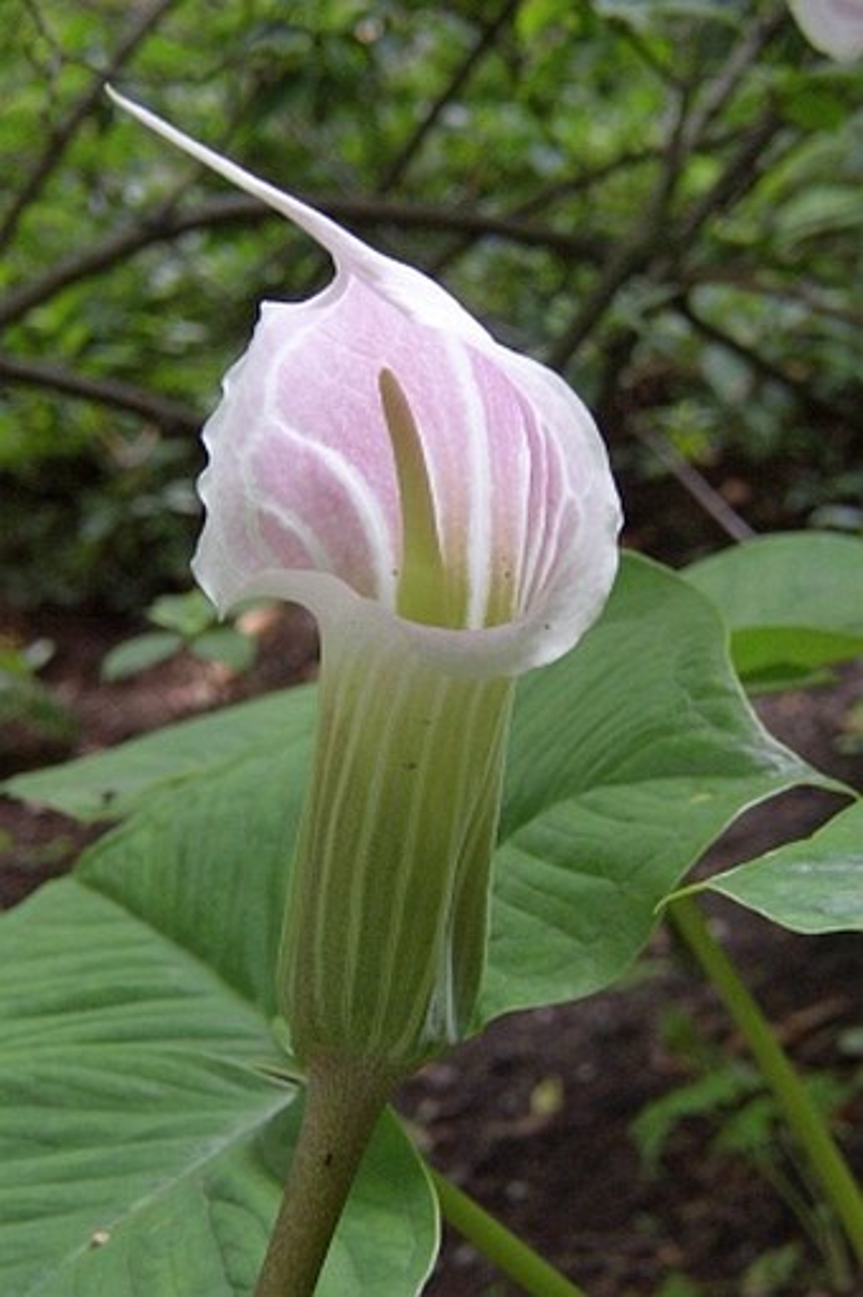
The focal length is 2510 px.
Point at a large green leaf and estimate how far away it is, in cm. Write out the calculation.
Position in the image: (620, 788)
Opposite edges: (524, 1006), (701, 600)
Size in pixels = sqrt((701 - 524)**2 + (1006 - 600)**2) = 443 px
Real size ~ 6.7 cm
Distance from the camera = focal length * real size / size in pixels = 2510 * 6.7 / 443 = 38.0 cm
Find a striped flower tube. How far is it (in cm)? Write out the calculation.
Position in the image: (404, 612)
Opposite edges: (389, 262), (404, 1069)
Size in pixels = sqrt((404 - 389)**2 + (1069 - 262)**2) = 807 px
Real size ~ 10.4 cm
Distance from the camera = focal length * real size / size in pixels = 2510 * 10.4 / 807 = 32.3 cm
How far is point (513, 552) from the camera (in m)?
0.322
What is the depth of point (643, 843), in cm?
36.6
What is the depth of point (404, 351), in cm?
32.3
